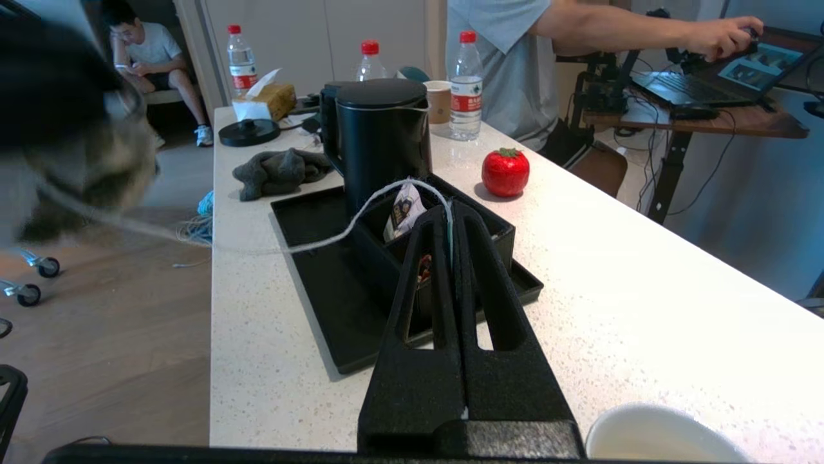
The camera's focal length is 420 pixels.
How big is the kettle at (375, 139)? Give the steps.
Actual size: about 14.9 cm
Edges: (371, 80), (380, 188)
Size in the image = sqrt((380 - 371)^2 + (188 - 80)^2) = 108 px
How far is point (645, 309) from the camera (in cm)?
45.4
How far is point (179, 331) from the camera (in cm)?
161.4
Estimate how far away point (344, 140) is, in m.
0.547
